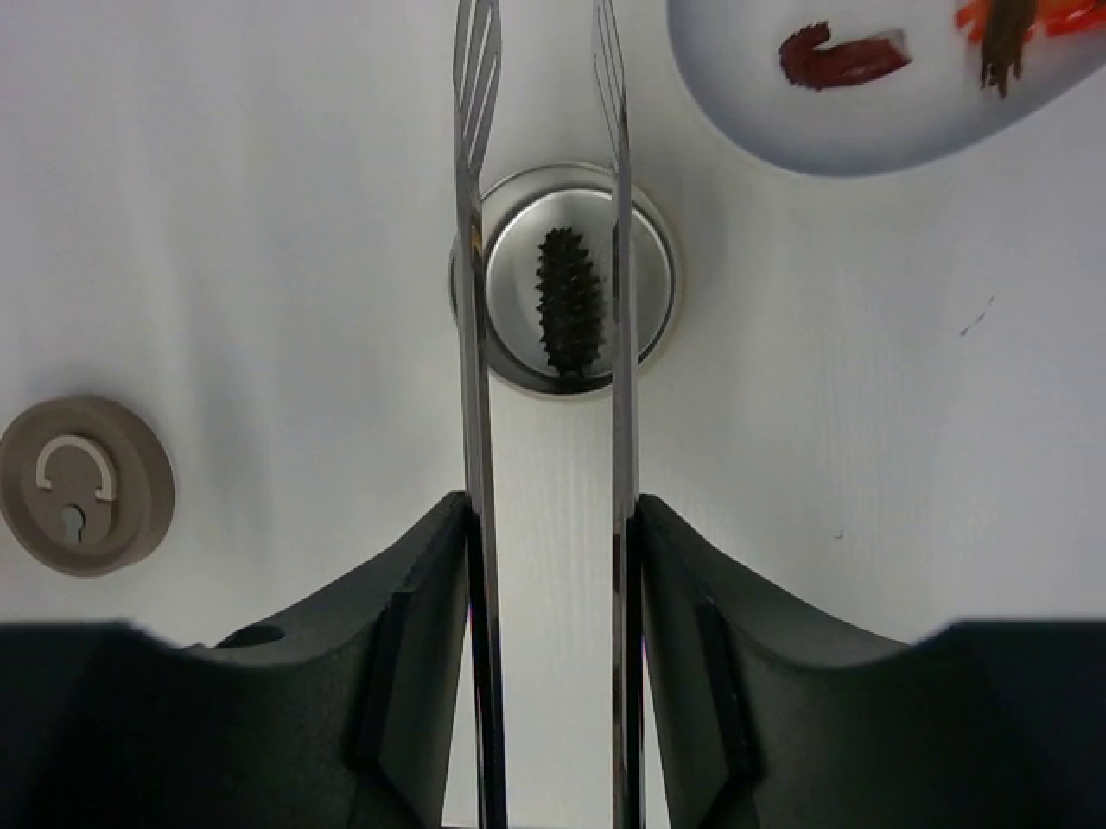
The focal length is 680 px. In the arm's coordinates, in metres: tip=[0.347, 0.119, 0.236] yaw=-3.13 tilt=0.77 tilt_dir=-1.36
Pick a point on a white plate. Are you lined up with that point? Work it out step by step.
White plate: at (813, 139)
Where the gripper would land if lowered vertically: (636, 411)
Offset right in the picture ≈ 0.086 m
Offset up in the picture ≈ 0.132 m
Picture right, in the arm's axes = (cos(yaw), sin(yaw)) = (cos(-3.13), sin(-3.13)) = (-1.000, -0.012)
Picture up, in the arm's axes = (-sin(yaw), cos(yaw)) = (0.012, -1.000)
Move = offset right × picture right + offset up × picture up = 0.086 × (-1.000, -0.012) + 0.132 × (0.012, -1.000) = (-0.084, -0.133) m
Goal = tip + move = (0.347, 0.119) + (-0.084, -0.133) = (0.263, -0.014) m
Length of the move = √((-0.084)² + (-0.133)²) = 0.157 m
Lined up (within 0.02 m)? 0.157 ≥ 0.02, so no
